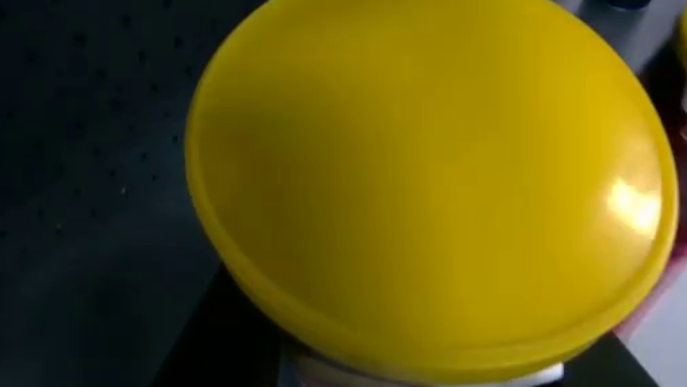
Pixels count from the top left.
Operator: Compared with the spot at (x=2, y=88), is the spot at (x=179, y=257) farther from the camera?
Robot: yes
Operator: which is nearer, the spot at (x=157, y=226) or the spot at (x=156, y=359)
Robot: the spot at (x=156, y=359)
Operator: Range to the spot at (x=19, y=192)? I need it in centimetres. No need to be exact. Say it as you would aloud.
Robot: twenty-eight centimetres
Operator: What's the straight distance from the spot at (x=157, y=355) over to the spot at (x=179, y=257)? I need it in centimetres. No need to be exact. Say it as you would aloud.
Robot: seven centimetres
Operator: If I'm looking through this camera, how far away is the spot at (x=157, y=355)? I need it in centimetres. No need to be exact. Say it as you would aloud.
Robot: twenty-eight centimetres
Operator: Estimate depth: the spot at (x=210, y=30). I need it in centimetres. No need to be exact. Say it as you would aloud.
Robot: thirty centimetres
